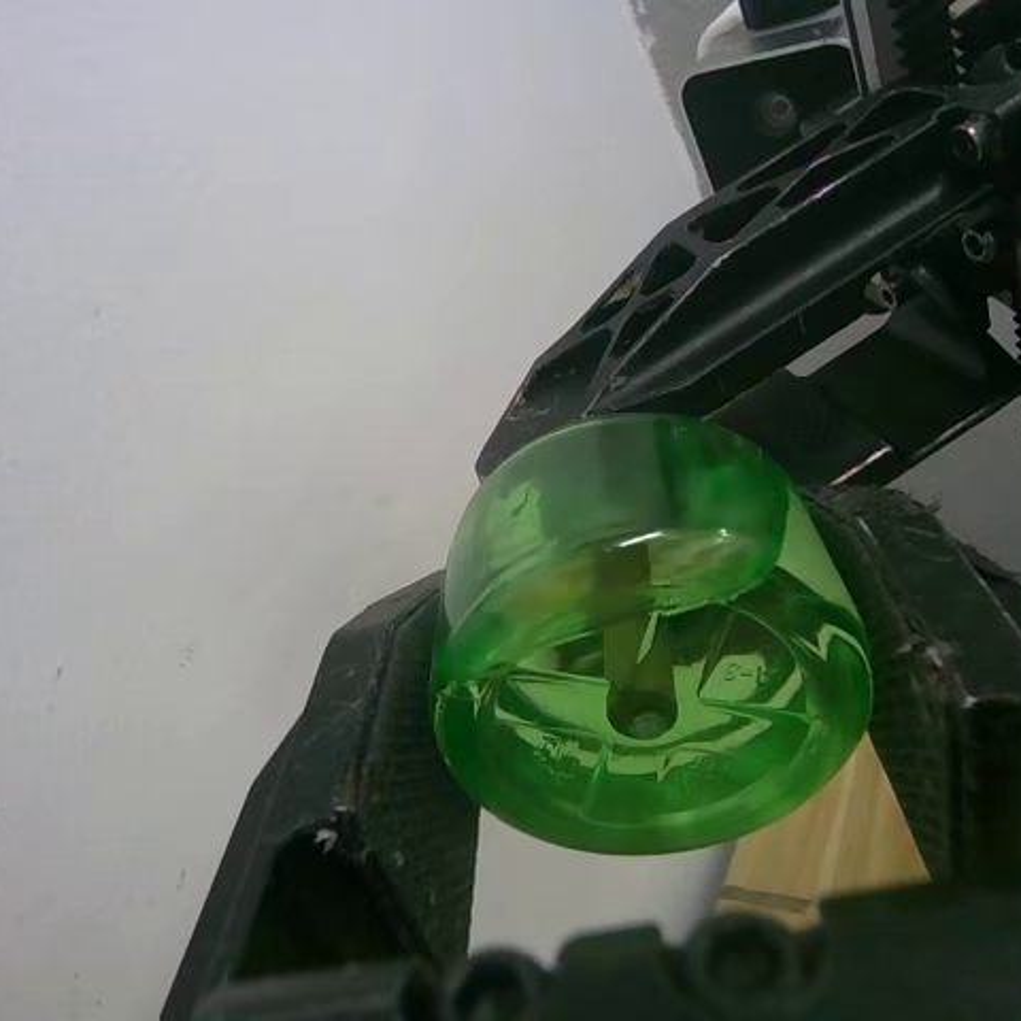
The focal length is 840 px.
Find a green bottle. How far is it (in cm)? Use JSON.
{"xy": [649, 675], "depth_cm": 8.4}
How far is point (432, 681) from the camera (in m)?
0.081
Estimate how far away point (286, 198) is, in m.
0.335
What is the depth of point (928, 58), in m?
0.118
